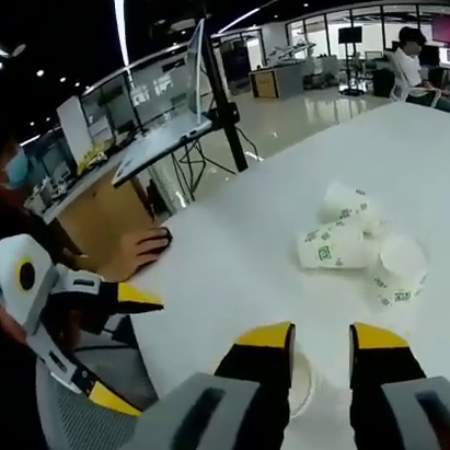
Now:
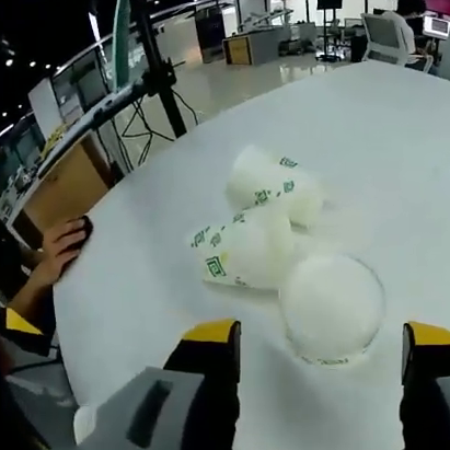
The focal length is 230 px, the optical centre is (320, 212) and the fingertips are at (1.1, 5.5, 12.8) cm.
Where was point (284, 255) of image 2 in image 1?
[367, 251]
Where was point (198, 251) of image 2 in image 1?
[311, 244]
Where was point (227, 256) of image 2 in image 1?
[335, 245]
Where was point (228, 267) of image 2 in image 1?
[334, 253]
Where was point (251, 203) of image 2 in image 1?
[337, 217]
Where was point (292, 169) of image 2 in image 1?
[364, 196]
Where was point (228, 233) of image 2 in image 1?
[334, 232]
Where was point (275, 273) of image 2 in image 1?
[362, 257]
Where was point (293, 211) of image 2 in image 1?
[364, 226]
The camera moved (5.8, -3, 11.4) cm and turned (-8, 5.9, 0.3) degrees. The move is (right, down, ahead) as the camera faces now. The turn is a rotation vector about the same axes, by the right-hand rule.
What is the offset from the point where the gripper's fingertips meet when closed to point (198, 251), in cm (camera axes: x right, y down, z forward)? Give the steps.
Same point in image 1: (311, 244)
Lens distortion: too large to triangulate
Depth ≈ 16.4 cm
Right of the camera ≈ -9.7 cm
Down from the camera ≈ 3.1 cm
From the fingertips = (right, down, depth) − fingertips = (-9.7, 3.1, 16.4) − (1.1, 5.5, 12.8) = (-10.8, -2.4, 3.6) cm
Between the fingers? no
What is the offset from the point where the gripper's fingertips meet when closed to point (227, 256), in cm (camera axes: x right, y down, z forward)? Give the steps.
Same point in image 1: (335, 245)
Lens distortion: too large to triangulate
Depth ≈ 15.8 cm
Right of the camera ≈ -6.8 cm
Down from the camera ≈ 3.2 cm
From the fingertips = (right, down, depth) − fingertips = (-6.8, 3.2, 15.8) − (1.1, 5.5, 12.8) = (-7.9, -2.3, 3.0) cm
Between the fingers? no
